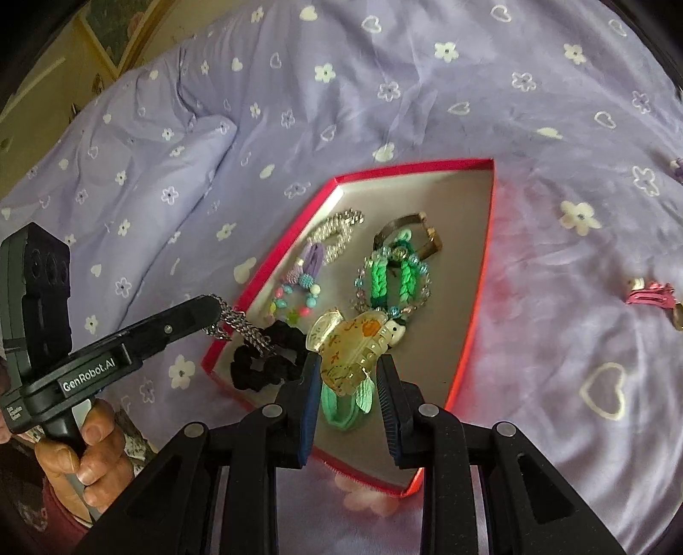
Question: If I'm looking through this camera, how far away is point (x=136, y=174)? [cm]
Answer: 52.9

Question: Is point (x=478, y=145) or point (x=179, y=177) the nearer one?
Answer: point (x=478, y=145)

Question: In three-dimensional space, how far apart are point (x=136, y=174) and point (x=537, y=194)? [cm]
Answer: 90.7

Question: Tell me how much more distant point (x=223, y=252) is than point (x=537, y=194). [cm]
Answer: 18.0

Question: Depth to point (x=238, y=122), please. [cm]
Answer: 57.7

